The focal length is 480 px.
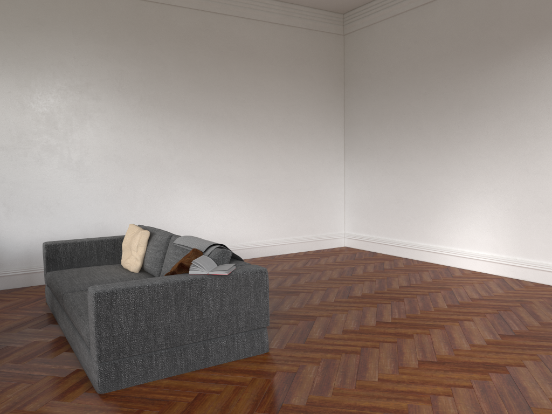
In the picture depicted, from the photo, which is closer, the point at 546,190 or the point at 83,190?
the point at 546,190

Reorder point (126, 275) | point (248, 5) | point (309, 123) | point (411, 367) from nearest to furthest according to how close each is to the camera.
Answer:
point (411, 367) → point (126, 275) → point (248, 5) → point (309, 123)

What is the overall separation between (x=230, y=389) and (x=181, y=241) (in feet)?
5.05

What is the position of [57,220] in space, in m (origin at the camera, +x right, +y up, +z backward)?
(-2.74, -0.04, -6.01)

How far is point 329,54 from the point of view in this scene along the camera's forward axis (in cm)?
805

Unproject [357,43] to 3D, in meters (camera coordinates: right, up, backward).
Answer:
(1.35, 2.88, -7.92)

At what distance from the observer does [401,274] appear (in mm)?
6154

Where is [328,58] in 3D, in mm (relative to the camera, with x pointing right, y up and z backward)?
(876, 2675, -8045)

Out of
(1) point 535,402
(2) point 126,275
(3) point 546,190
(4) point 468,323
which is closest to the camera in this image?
(1) point 535,402

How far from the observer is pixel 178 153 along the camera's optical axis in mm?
6781

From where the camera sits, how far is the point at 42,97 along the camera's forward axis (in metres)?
5.82

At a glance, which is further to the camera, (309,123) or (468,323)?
(309,123)

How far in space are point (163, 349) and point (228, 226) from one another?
13.8ft

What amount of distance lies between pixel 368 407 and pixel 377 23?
6424 mm

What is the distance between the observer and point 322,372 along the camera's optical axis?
127 inches

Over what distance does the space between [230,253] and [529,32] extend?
14.7ft

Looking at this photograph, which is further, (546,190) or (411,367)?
(546,190)

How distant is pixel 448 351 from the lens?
11.6 ft

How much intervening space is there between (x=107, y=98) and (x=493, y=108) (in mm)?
4907

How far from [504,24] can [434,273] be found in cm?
315

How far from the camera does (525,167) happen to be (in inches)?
222

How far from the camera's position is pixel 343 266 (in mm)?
6739

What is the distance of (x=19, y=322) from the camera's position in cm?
444
